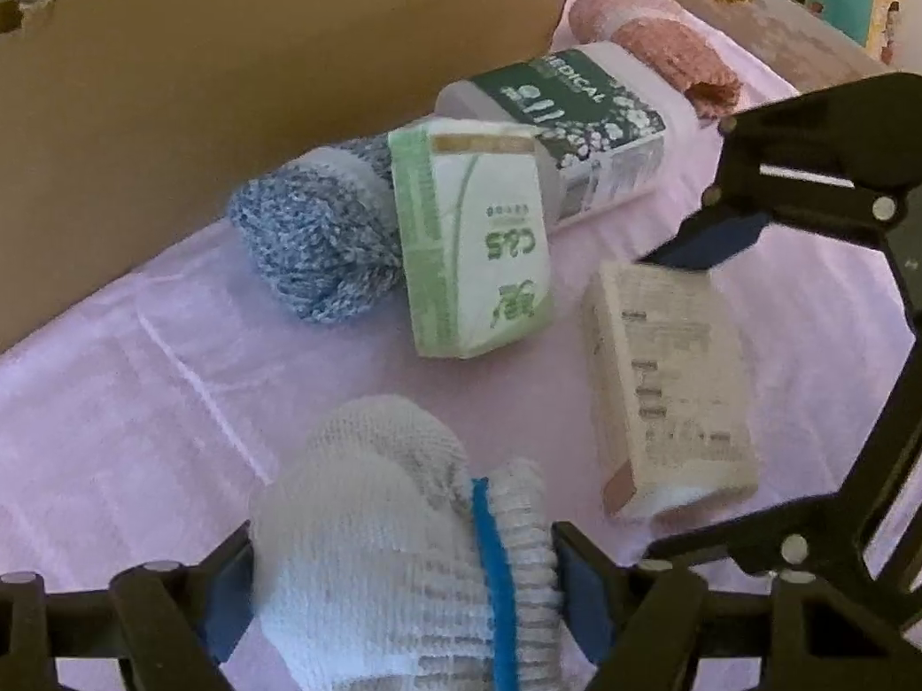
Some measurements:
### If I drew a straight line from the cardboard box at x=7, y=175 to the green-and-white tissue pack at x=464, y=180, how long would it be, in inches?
5 inches

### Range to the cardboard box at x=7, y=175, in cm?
14 centimeters

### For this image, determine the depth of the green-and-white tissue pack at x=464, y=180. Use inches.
7 inches

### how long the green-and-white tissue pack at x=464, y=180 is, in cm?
7 centimeters

